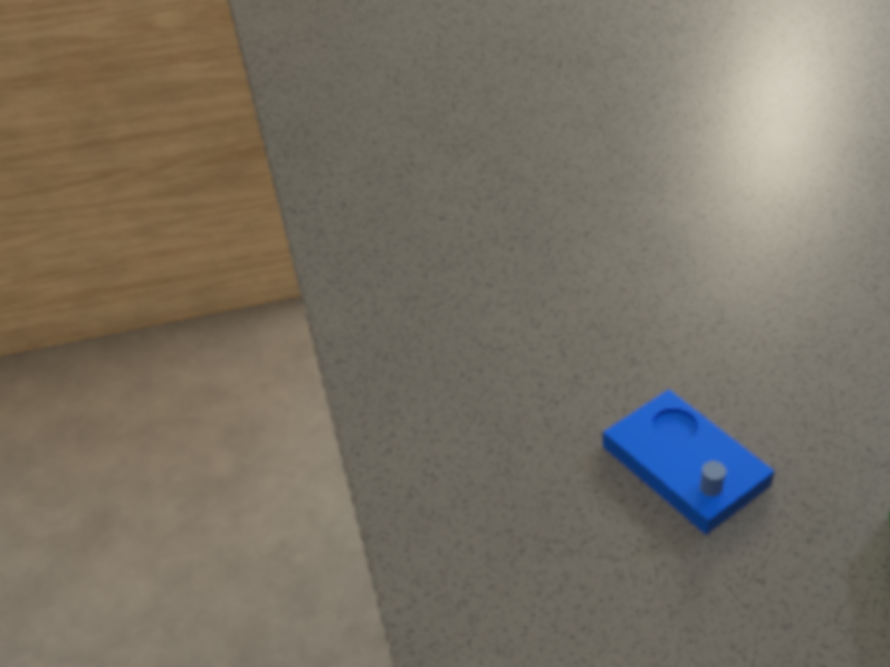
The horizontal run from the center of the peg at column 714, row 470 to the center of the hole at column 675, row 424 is 5.4 cm.
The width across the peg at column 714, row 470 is 1.4 cm.
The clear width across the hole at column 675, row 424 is 2.9 cm.
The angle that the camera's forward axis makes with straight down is 48 degrees.
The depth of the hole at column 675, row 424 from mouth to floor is 0.4 cm.
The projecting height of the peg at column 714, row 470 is 1.6 cm.
